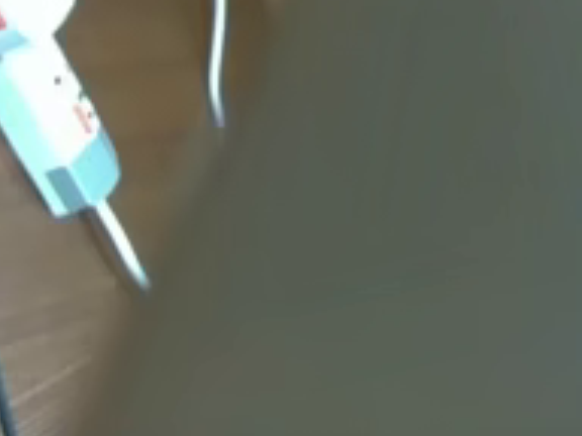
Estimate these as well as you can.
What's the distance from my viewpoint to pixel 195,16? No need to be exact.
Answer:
about 827 millimeters
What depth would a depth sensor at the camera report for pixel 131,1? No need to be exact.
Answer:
about 743 millimeters
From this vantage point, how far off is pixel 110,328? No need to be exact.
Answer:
about 631 millimeters
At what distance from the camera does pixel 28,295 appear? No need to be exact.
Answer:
about 564 millimeters
